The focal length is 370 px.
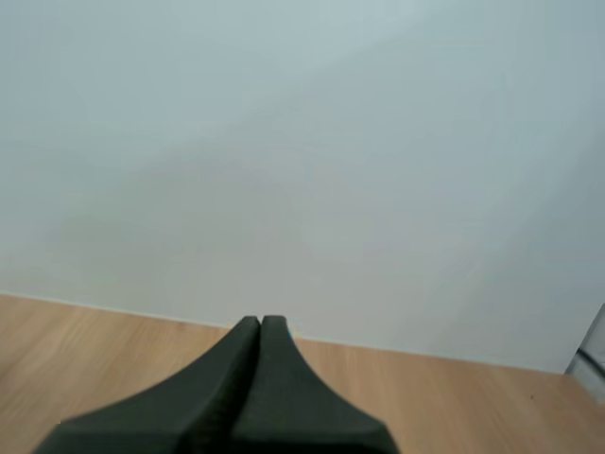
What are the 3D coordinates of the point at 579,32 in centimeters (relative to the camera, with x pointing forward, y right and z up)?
(35.4, 26.7, 19.3)

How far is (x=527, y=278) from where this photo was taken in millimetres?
453

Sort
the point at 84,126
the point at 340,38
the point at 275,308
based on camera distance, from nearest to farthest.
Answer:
the point at 340,38
the point at 84,126
the point at 275,308

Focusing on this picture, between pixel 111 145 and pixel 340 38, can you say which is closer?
pixel 340 38

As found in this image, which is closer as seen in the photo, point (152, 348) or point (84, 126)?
point (84, 126)

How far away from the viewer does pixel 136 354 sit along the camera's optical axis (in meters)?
0.409

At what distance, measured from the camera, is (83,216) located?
0.421m

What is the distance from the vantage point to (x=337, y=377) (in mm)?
431

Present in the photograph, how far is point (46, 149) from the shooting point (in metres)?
0.391

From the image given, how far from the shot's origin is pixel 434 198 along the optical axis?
413 mm

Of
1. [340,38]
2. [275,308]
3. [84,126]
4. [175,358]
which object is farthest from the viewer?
[275,308]

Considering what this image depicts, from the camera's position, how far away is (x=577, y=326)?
48.3cm

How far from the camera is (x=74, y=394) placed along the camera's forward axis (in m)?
0.347

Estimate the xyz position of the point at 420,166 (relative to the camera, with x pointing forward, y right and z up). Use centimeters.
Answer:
(39.9, 12.6, 7.0)

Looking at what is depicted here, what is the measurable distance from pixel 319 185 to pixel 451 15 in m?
0.208

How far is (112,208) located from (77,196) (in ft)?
0.135

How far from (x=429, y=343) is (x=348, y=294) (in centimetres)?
13.8

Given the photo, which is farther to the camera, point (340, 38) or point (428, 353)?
point (428, 353)

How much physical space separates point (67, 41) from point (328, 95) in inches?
10.16

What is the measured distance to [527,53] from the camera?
14.14 inches

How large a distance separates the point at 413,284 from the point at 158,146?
1.107ft

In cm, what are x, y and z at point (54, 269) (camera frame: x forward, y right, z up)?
(44.8, -31.0, -4.7)

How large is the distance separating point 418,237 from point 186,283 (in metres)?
0.287
